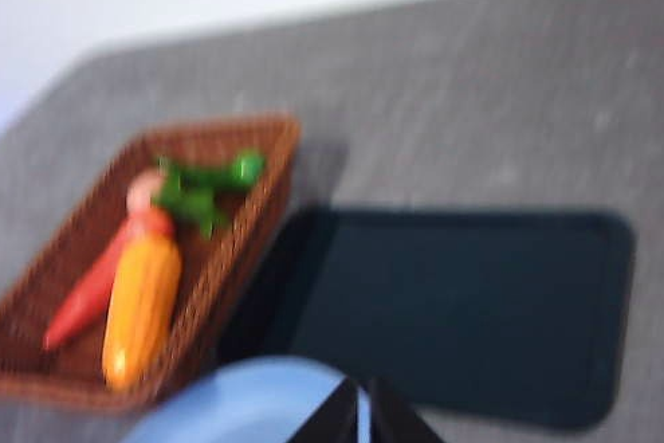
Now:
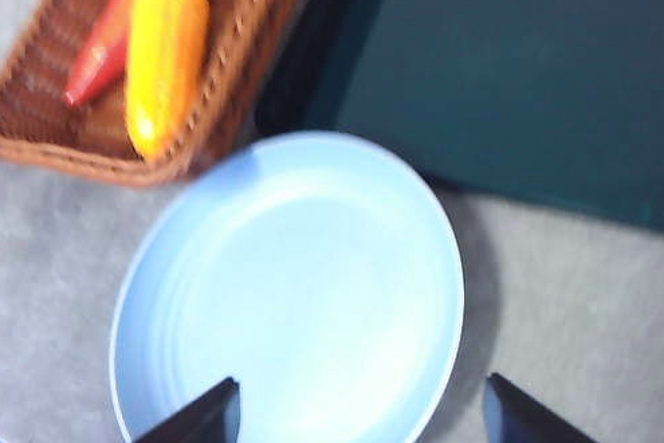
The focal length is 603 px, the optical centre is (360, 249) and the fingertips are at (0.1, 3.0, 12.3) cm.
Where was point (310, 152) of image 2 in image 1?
[267, 377]
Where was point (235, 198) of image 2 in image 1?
[194, 422]
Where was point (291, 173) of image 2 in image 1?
[248, 397]
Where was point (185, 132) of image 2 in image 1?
[156, 364]
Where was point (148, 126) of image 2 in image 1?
[122, 361]
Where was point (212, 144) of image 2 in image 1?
[180, 373]
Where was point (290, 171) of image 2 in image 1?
[247, 394]
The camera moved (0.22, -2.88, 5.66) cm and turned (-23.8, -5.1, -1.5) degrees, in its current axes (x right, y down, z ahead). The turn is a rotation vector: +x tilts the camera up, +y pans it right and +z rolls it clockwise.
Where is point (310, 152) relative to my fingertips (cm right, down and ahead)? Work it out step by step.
Same point in image 1: (267, 377)
Lens distortion: small
Without the rotation = (267, 377) rotated by (23.8, 5.1, 1.5) degrees = (322, 121)
Disparity in y = 121 - 152 = -31 px
Pixels from centre = 121 - 249 = -128 px
Depth = (focal length * move down - pixels from centre * move ahead) / disparity = (603 * (-2.88) - (-128) * 5.66) / (-31) = (-1736.64 - (-724.48)) / (-31) = -1012.16 / (-31) = 32.7 cm
Right of the camera = (x - centre x) * depth / focal length = (310 - 360) * 32.7 / 603 = -2.7 cm
Down from the camera = (y - centre y) * depth / focal length = (152 - 249) * 32.7 / 603 = -5.3 cm
From the fingertips = (right, down, depth) - fingertips = (-2.7, -5.3, 32.7) - (0.1, 3.0, 12.3) = (-2.8, -8.3, 20.4) cm
Between the fingers? no
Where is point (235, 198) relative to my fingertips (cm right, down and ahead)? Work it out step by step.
Same point in image 1: (194, 422)
Lens distortion: small
Without the rotation = (194, 422) rotated by (23.8, 5.1, 1.5) degrees = (254, 162)
Disparity in y = 162 - 198 = -36 px
Pixels from centre = 162 - 249 = -87 px
Depth = (focal length * move down - pixels from centre * move ahead) / disparity = (603 * (-2.88) - (-87) * 5.66) / (-36) = (-1736.64 - (-492.42)) / (-36) = -1244.22 / (-36) = 34.6 cm
Right of the camera = (x - centre x) * depth / focal length = (235 - 360) * 34.6 / 603 = -7.2 cm
Down from the camera = (y - centre y) * depth / focal length = (198 - 249) * 34.6 / 603 = -2.9 cm
From the fingertips = (right, down, depth) - fingertips = (-7.2, -2.9, 34.6) - (0.1, 3.0, 12.3) = (-7.3, -5.9, 22.3) cm
Between the fingers? no
